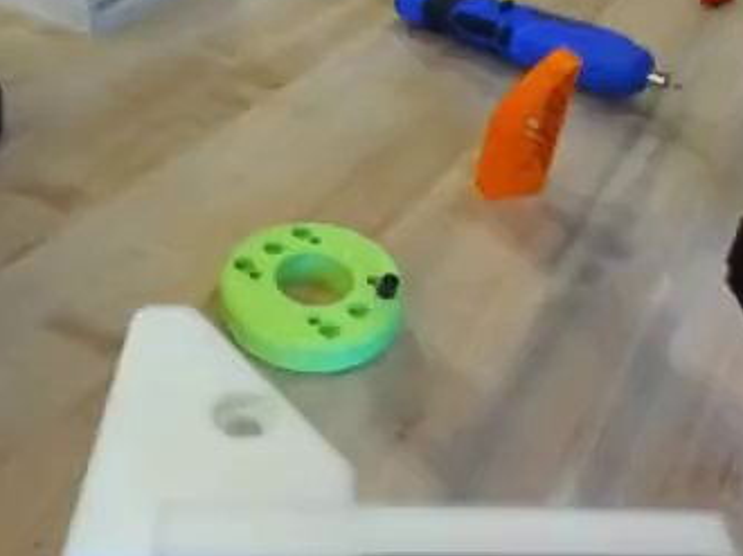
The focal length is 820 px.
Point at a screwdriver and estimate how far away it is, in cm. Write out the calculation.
Pixel: (521, 30)
Edges: (520, 69), (542, 10)
Apparent size = √((542 - 520)² + (69 - 10)²) = 63 px
True size ≈ 4.6 cm
Distance = focal length × true size / apparent size = 820 × 4.6 / 63 = 59.9 cm
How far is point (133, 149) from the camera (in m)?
0.494
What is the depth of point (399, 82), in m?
0.596
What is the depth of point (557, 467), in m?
0.345
